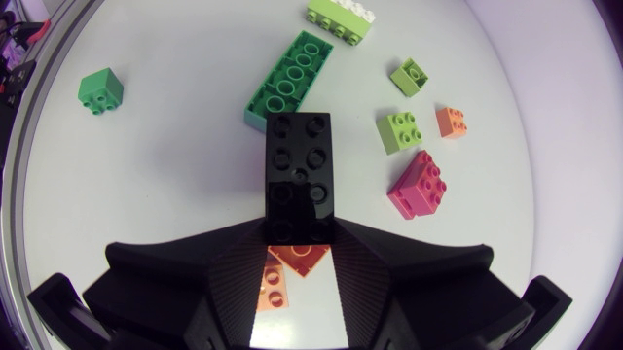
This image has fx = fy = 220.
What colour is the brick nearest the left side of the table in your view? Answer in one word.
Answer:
Green
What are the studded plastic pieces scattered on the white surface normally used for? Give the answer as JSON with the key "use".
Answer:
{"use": "fitting together to build toy structures"}
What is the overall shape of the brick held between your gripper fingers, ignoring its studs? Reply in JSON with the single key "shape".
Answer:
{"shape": "rectangular"}
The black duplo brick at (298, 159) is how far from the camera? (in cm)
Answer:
10.6
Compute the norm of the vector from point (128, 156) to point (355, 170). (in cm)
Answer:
17.9
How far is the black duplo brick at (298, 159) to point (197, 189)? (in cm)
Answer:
8.0
